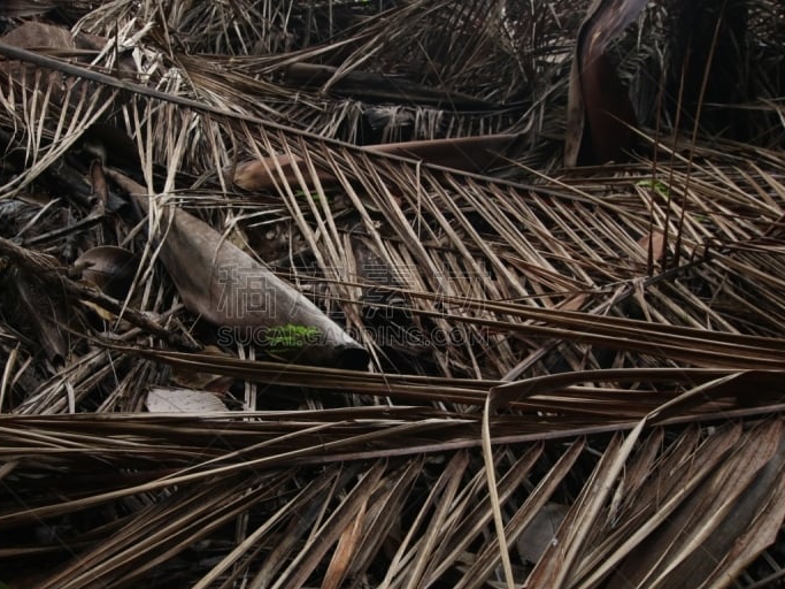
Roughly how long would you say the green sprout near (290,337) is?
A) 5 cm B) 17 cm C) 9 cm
C

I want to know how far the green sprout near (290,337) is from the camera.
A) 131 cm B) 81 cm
A

